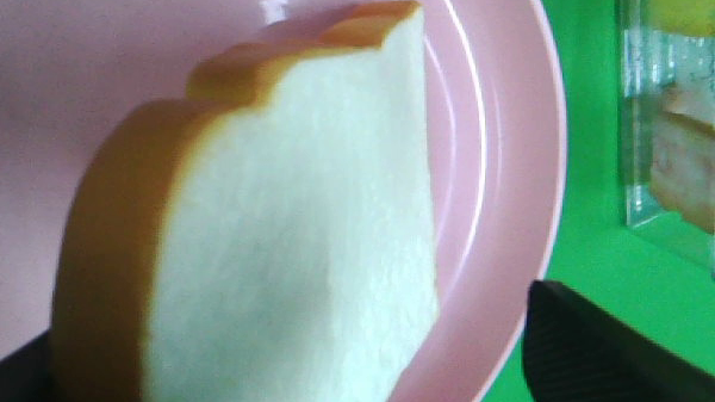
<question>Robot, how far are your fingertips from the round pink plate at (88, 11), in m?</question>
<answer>approx. 0.09 m</answer>
